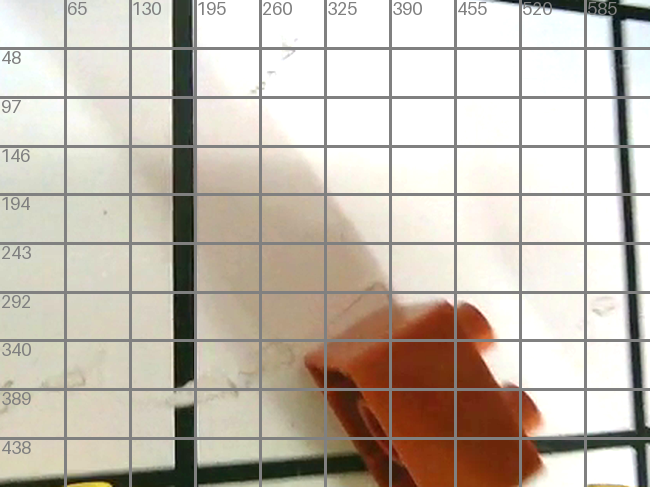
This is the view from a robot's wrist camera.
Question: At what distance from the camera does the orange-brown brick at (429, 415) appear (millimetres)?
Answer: The orange-brown brick at (429, 415) sits about 90 millimetres away.

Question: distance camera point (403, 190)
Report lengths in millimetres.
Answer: The depth is 127 millimetres.

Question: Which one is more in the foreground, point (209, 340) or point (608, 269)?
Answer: point (209, 340)

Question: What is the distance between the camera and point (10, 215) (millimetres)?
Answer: It's 108 millimetres away.

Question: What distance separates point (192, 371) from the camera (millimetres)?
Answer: 112 millimetres or so.

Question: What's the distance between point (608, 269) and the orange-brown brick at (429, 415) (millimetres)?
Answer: It's about 71 millimetres.

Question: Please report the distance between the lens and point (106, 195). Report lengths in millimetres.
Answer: 113 millimetres or so.

